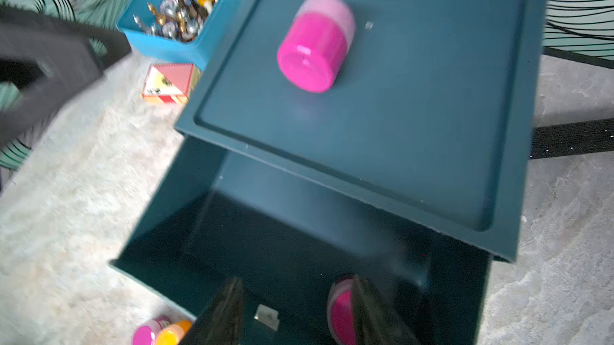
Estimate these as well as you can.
Would you say the magenta can at pixel (145, 334) is left or right of the gripper?
left

20 centimetres forward along the gripper axis — would that still leave it short of the pink can at pixel (315, 46)? Yes or no?
no

how far to strafe and how far to raise or lower to aim at the pink can at pixel (315, 46)
In cm, please.
right 1.1, up 8.4

